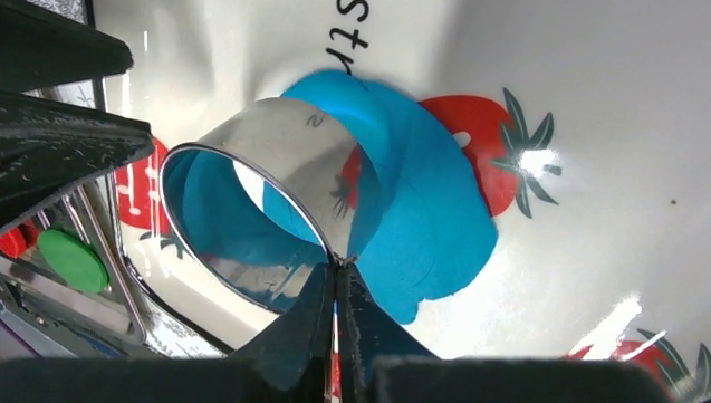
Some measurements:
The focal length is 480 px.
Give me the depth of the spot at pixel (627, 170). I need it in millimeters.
The depth of the spot at pixel (627, 170) is 140 millimeters.
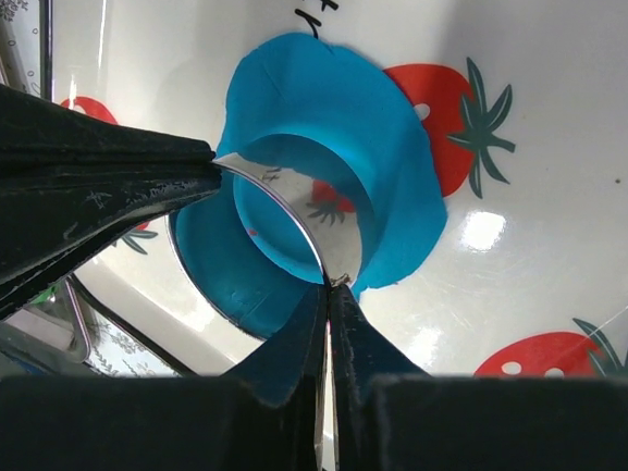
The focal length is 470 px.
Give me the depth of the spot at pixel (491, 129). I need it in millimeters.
The depth of the spot at pixel (491, 129) is 145 millimeters.
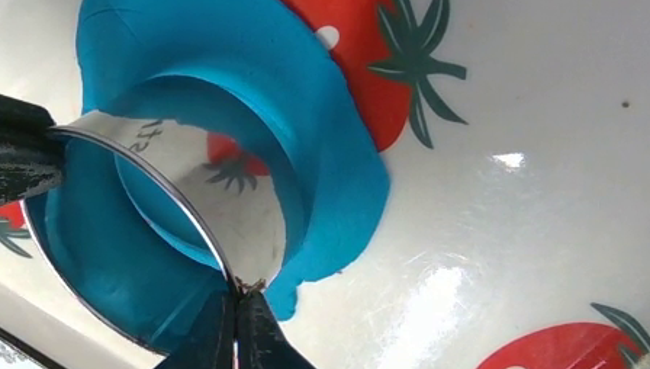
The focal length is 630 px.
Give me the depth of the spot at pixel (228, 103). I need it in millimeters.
The depth of the spot at pixel (228, 103) is 157 millimeters.
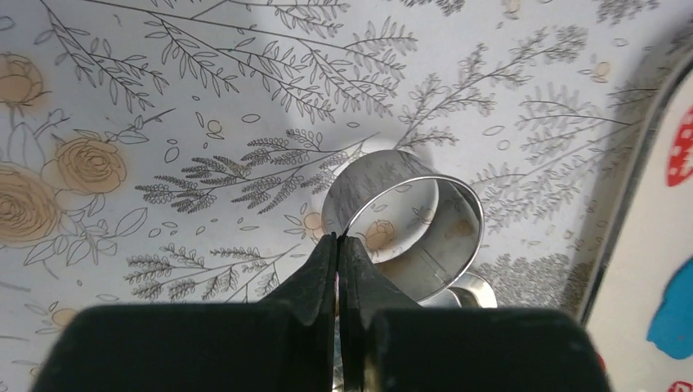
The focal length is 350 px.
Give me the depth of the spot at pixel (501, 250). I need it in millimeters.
The depth of the spot at pixel (501, 250) is 221 millimeters.
